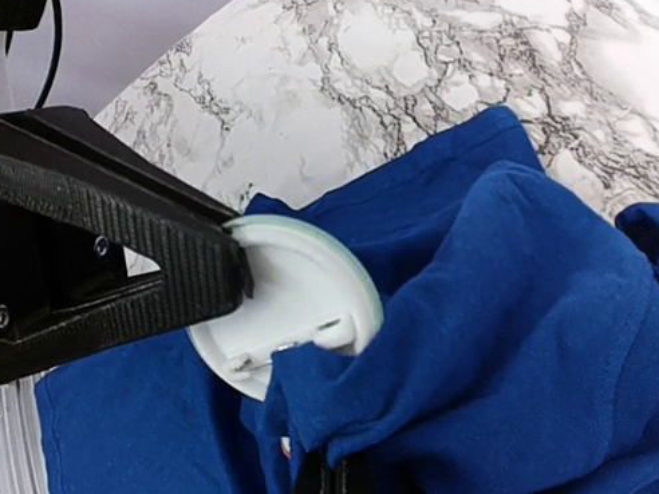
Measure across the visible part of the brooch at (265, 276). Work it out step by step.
Physical size ~ 2.8 cm
Edge pixels: (237, 219), (298, 344)
Size in pixels = sqrt((298 - 237)**2 + (344 - 219)**2) = 139 px
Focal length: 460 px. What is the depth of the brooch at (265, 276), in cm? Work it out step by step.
Distance = focal length * physical size / size in pixels = 460 * 2.8 / 139 = 9.3 cm
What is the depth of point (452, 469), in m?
0.094
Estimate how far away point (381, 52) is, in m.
0.306
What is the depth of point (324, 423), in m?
0.084
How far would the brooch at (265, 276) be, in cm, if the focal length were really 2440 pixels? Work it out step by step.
Distance = focal length * physical size / size in pixels = 2440 * 2.8 / 139 = 49.2 cm
